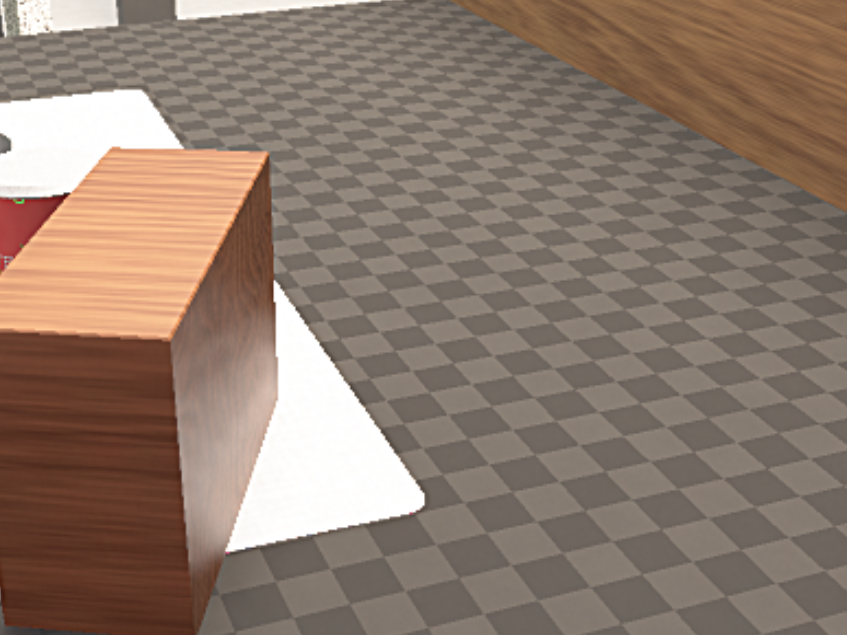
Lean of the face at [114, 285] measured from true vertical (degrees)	90
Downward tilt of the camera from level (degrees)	27
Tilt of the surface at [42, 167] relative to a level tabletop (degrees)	0
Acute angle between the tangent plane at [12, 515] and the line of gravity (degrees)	0
